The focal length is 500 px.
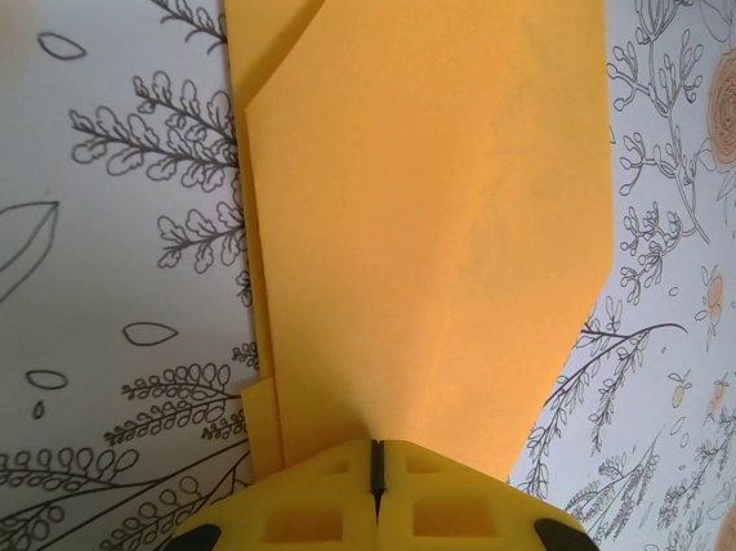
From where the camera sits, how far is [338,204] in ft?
0.273

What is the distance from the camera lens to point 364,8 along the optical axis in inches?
3.22

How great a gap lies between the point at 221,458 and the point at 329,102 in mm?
59

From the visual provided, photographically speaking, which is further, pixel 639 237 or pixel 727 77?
pixel 727 77

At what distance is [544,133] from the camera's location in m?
0.114

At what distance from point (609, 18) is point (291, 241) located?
103mm

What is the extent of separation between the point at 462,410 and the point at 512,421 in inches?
0.78

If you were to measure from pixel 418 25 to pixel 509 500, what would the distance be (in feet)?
0.258

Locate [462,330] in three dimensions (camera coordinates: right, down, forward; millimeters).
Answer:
(20, 12, 106)

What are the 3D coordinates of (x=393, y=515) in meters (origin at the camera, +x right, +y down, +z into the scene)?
(0.003, 0.032, 0.065)

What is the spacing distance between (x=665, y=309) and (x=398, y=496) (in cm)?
13.4

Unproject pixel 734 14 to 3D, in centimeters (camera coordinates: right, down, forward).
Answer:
(12.0, -8.6, 16.5)

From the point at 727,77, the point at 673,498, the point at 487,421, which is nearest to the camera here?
the point at 487,421

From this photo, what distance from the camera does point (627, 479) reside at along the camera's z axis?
0.536 feet

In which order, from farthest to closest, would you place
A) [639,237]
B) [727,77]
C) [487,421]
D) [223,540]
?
[727,77], [639,237], [487,421], [223,540]

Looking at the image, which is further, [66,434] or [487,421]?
[487,421]

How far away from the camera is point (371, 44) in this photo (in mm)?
83

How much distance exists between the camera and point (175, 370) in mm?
72

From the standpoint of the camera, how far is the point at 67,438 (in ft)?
0.212

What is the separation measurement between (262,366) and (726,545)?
0.271 m

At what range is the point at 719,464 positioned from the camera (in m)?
0.216

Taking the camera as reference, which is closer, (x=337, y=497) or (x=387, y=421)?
(x=337, y=497)

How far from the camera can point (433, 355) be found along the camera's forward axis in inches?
3.99
